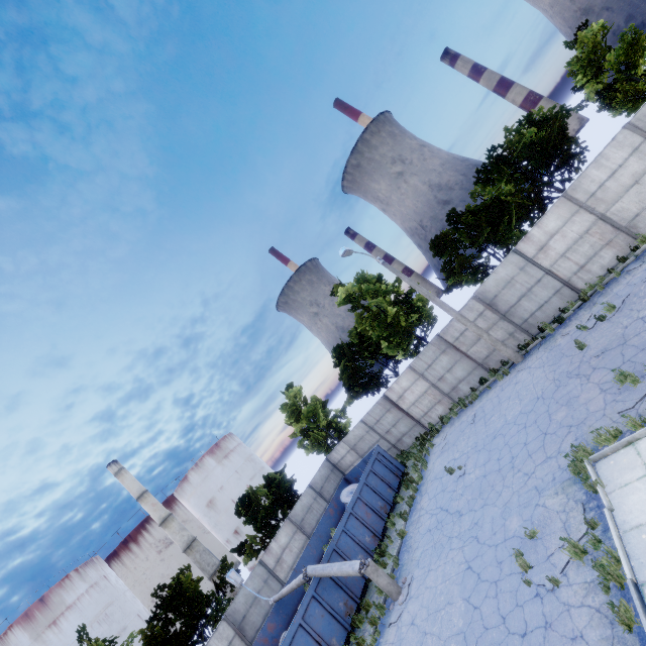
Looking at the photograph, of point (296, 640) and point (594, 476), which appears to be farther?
point (296, 640)

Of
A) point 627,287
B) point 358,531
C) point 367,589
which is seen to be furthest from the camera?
point 358,531

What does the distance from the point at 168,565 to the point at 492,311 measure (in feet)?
279

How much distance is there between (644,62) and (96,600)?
6172 cm

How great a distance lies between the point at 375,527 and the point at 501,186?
21.3 meters

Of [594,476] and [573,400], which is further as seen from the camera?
[573,400]

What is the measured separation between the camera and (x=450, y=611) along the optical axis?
29.1 ft

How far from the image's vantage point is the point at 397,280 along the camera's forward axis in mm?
21000

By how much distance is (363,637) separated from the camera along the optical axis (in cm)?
1137

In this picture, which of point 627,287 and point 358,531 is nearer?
point 627,287

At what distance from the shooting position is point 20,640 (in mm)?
31250

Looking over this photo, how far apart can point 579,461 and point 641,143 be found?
42.3ft

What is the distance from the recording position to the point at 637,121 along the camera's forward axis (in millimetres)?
12430

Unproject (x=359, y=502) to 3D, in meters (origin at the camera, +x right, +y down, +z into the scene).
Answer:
(1.89, 9.19, 16.56)

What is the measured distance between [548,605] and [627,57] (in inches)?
903

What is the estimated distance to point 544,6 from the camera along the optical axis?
7081 centimetres

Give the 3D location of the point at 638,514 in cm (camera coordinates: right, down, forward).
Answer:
(620, 376, 635)

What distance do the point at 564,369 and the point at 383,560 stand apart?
10716 millimetres

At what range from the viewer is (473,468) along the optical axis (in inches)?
511

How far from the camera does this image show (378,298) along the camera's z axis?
68.5 ft

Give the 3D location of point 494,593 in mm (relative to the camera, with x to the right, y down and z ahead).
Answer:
(4262, 6727, 8047)

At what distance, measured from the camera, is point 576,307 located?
577 inches

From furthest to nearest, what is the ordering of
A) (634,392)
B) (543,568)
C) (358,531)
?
(358,531), (634,392), (543,568)
